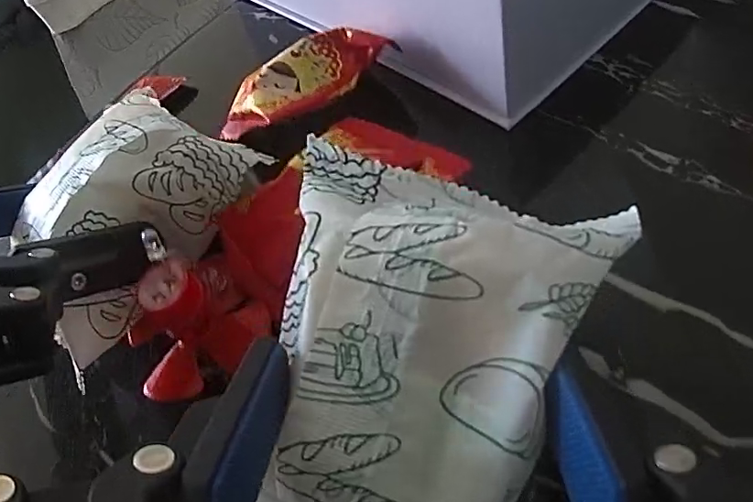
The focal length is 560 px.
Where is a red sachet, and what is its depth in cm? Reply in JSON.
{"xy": [307, 76], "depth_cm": 20.9}
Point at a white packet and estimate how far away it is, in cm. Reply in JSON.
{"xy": [434, 308], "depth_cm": 11.1}
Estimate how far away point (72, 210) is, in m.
0.152
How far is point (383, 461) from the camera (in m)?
0.103
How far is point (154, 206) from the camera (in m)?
0.161
